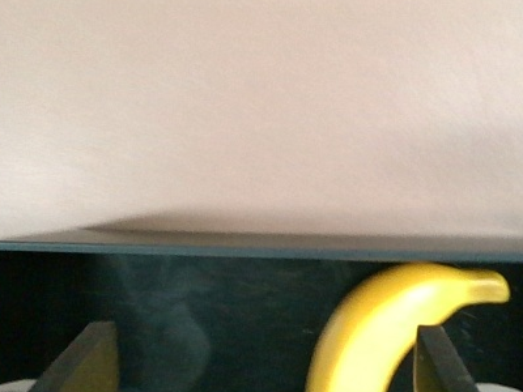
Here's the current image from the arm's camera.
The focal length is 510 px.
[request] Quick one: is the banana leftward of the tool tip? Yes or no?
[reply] no
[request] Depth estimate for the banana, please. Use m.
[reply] 0.26 meters
